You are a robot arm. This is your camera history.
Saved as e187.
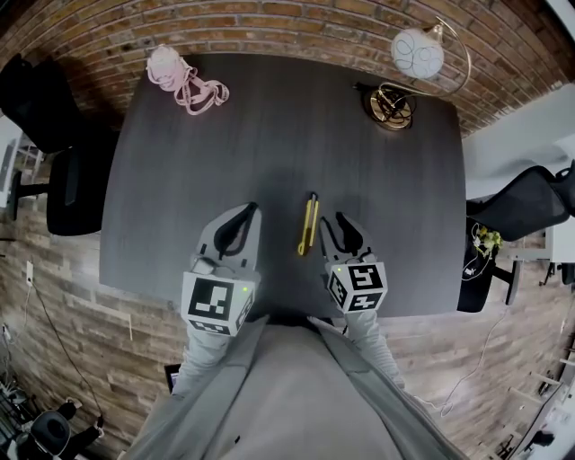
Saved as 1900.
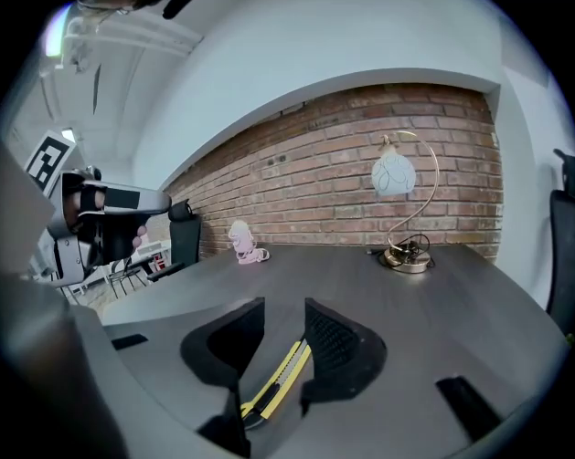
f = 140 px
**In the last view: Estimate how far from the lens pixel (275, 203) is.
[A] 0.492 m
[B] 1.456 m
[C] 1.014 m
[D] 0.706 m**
[D]

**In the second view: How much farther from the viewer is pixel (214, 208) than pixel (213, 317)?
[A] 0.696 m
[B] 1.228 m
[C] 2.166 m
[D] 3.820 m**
[A]

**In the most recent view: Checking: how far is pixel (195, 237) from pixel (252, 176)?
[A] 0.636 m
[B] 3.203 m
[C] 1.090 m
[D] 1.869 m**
[A]

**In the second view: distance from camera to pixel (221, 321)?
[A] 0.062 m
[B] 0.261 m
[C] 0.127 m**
[A]

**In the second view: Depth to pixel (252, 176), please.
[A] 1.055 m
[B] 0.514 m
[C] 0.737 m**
[C]

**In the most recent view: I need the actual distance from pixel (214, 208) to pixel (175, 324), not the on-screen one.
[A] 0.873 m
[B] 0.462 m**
[A]

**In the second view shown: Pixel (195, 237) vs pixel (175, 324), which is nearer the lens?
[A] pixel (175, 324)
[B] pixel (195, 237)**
[A]

